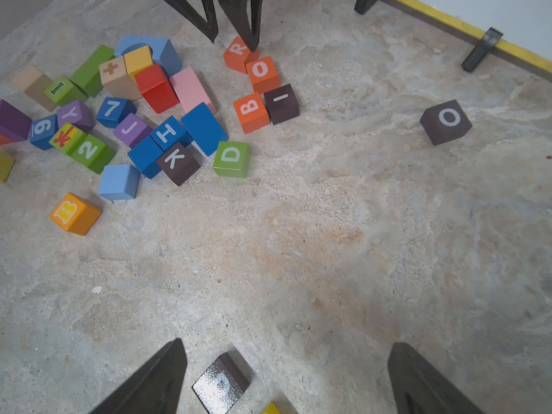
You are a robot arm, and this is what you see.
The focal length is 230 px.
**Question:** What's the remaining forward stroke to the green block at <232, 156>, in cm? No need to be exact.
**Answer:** 17

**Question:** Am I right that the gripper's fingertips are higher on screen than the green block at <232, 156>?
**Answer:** no

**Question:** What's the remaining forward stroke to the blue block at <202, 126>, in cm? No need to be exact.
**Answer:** 19

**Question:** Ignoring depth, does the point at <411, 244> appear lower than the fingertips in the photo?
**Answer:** no

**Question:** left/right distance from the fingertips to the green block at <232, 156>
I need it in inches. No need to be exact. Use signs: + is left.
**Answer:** 2

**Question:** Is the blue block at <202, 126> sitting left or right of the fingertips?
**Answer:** left

